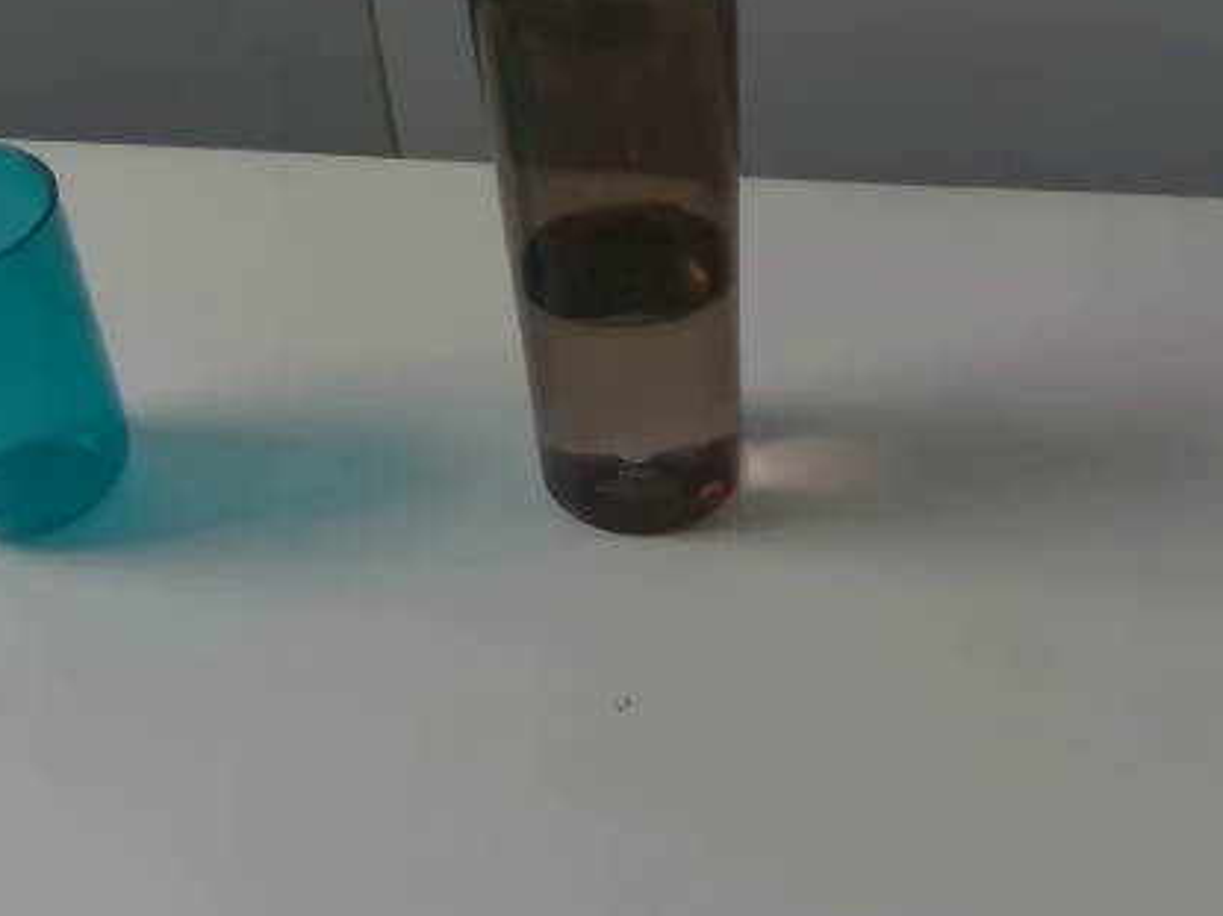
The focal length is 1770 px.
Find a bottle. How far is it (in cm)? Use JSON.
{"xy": [602, 57], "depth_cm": 41.9}
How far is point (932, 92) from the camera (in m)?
0.79
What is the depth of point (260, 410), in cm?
57.3
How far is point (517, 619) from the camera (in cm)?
51.0
